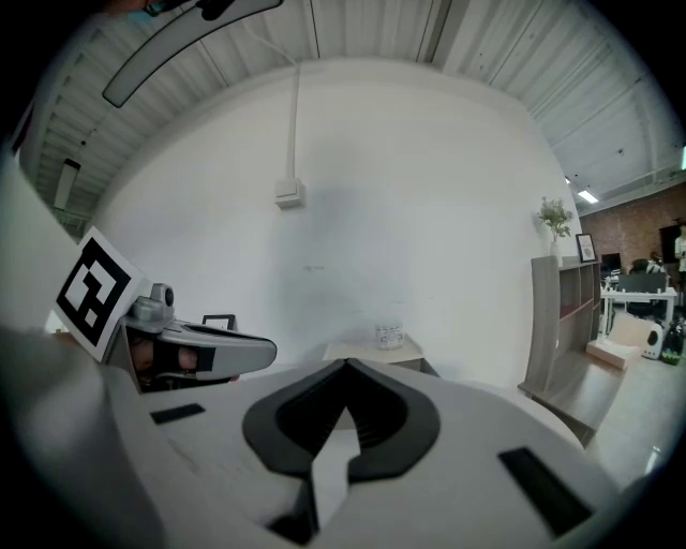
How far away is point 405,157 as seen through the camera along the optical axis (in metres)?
0.512

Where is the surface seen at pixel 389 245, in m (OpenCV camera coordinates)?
(0.143, -0.099, 0.501)

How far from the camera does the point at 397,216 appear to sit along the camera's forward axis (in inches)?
19.83

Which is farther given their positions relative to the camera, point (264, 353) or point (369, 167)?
point (369, 167)

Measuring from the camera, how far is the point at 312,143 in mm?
524

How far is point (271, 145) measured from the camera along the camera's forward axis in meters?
0.530

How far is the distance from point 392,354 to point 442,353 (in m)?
0.258

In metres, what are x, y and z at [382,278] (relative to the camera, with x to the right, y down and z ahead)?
(0.117, 0.007, 0.497)

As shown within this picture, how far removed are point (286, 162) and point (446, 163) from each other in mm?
626

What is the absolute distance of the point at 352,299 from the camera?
497 millimetres

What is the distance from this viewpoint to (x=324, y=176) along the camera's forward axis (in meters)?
0.516

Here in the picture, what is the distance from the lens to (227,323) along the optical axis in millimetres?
490

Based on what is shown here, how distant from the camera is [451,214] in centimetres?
49.9

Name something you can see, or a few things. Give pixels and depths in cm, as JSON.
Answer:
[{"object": "box", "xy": [369, 353], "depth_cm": 38.8}]

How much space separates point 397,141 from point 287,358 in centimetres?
90.7

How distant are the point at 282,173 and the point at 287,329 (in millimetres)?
560
